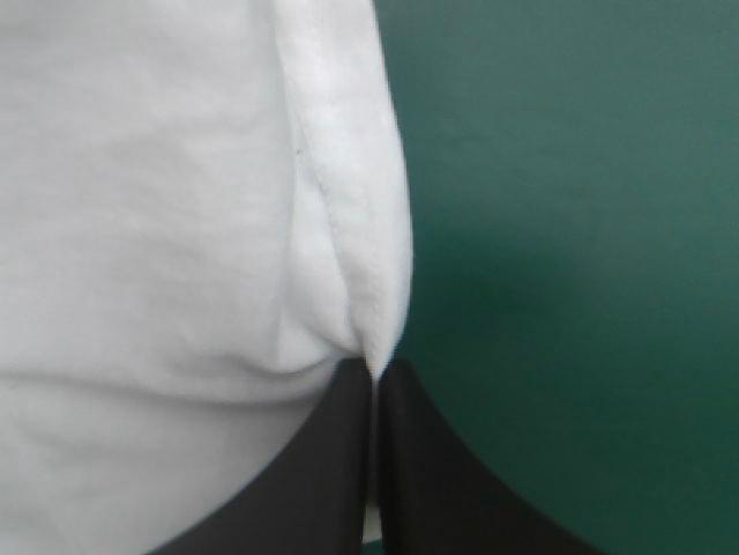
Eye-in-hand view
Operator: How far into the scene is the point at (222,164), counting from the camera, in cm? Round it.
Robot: 12 cm.
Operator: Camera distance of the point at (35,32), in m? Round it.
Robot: 0.11 m.
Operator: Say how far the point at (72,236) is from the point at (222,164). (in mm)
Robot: 36 mm.
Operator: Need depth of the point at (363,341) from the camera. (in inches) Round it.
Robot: 5 in.
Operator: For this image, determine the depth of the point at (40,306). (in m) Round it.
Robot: 0.12 m.
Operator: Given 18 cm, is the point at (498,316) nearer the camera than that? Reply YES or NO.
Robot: YES.
